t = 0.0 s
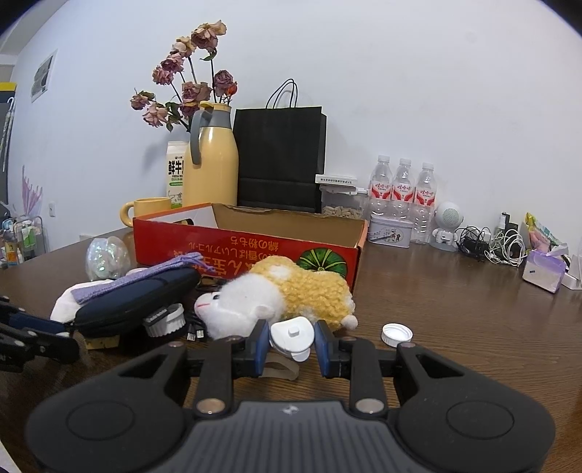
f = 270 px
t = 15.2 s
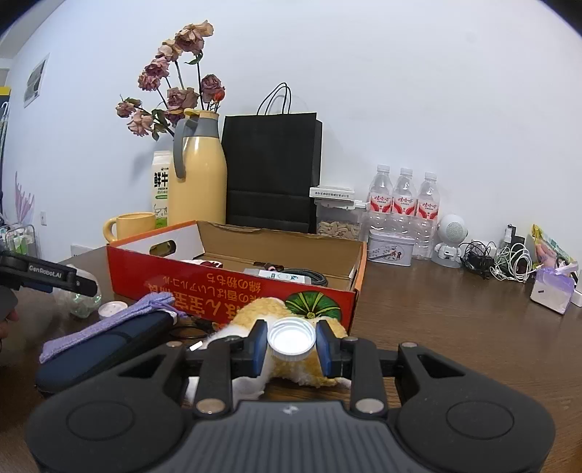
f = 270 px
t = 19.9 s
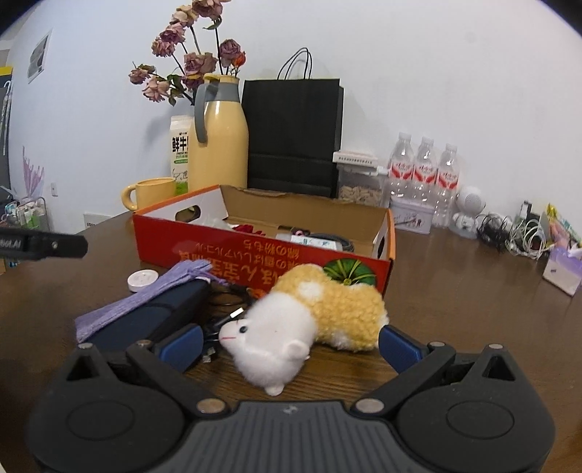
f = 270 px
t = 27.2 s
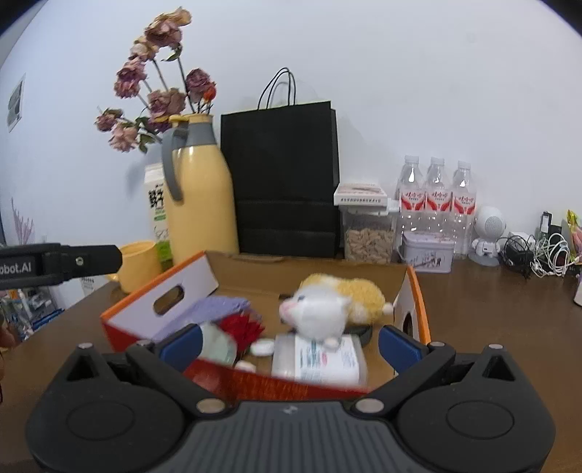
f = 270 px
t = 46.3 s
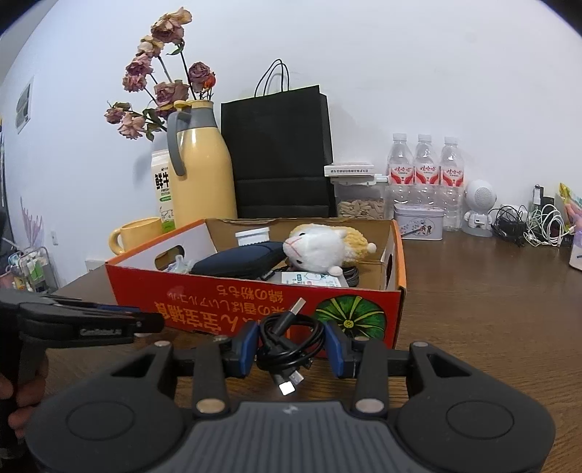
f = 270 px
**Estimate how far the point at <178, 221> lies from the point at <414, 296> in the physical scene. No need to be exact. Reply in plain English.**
The point at <178, 221> lies at a distance from the point at <414, 296> of about 18 in.

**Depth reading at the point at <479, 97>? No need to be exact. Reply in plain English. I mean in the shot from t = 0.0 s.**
From the lens, the point at <479, 97> is about 22 in away.

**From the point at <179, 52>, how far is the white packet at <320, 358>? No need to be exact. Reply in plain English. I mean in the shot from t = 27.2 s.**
From the point at <179, 52> to the white packet at <320, 358> it is 21 in.

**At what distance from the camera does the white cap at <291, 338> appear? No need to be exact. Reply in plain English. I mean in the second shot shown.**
The distance from the camera to the white cap at <291, 338> is 5 in.

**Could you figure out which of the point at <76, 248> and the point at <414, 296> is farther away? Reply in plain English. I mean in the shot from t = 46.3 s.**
For the point at <76, 248> versus the point at <414, 296>, the deeper object is the point at <76, 248>.

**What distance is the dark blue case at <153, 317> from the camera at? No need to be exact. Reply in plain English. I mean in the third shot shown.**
The z-distance from the camera to the dark blue case at <153, 317> is 7 in.

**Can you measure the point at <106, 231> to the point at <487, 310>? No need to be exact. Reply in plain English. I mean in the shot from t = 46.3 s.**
In the real scene, the point at <106, 231> and the point at <487, 310> are separated by 50 in, point to point.

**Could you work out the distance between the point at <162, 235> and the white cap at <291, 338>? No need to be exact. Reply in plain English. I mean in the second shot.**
Taking depth into account, the point at <162, 235> and the white cap at <291, 338> are 15 in apart.

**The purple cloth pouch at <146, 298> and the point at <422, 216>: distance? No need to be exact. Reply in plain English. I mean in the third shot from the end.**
The segment joining the purple cloth pouch at <146, 298> and the point at <422, 216> has a length of 22 in.

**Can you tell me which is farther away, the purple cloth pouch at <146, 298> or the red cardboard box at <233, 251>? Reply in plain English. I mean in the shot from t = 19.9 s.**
Measured from the camera, the farther of the purple cloth pouch at <146, 298> and the red cardboard box at <233, 251> is the red cardboard box.

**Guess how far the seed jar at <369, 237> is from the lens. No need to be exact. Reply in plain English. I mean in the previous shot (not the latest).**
As far as I can tell, the seed jar at <369, 237> is 20 in from the camera.

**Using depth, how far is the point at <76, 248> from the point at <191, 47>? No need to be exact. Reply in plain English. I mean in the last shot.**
As the crow flies, the point at <76, 248> to the point at <191, 47> is 45 in.

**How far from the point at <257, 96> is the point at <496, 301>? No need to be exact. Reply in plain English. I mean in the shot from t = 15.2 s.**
The real-world distance between the point at <496, 301> and the point at <257, 96> is approximately 31 in.

